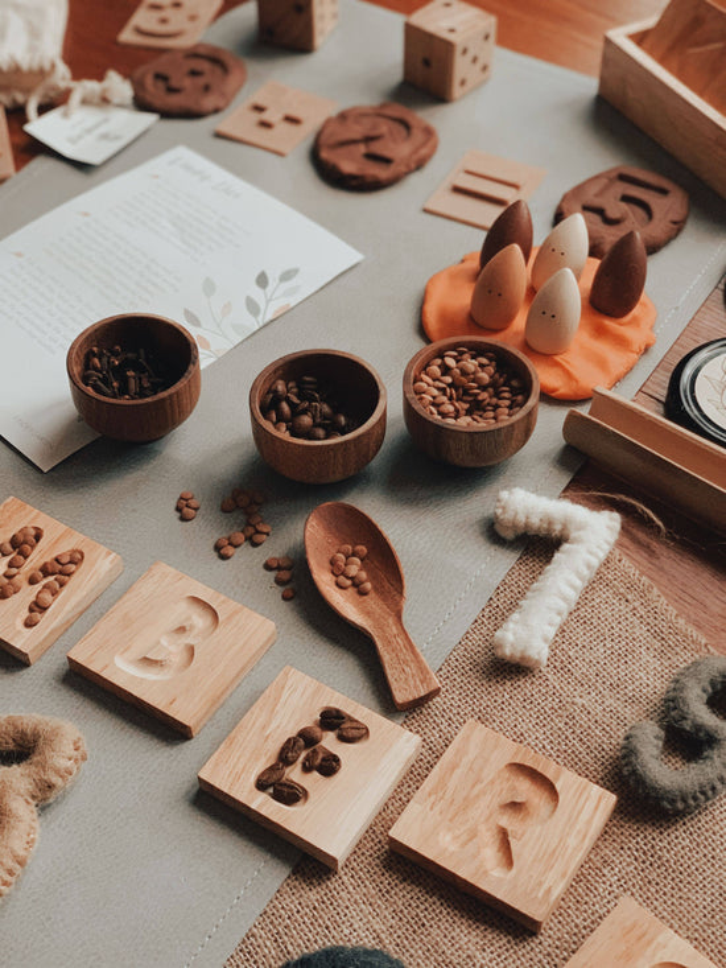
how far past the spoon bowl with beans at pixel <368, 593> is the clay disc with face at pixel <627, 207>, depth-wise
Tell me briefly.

16.3 centimetres, approximately.

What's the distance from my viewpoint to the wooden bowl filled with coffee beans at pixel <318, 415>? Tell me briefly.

Roughly 70.8 centimetres.

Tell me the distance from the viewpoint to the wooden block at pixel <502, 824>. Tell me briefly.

Close to 60.9 centimetres.

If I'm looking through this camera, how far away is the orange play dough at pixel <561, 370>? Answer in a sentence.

It's roughly 76.2 centimetres from the lens.

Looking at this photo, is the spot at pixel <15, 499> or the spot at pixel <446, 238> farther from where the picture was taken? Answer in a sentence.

That's the spot at pixel <446, 238>.

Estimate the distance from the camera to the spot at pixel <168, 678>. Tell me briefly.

64.6 centimetres from the camera.

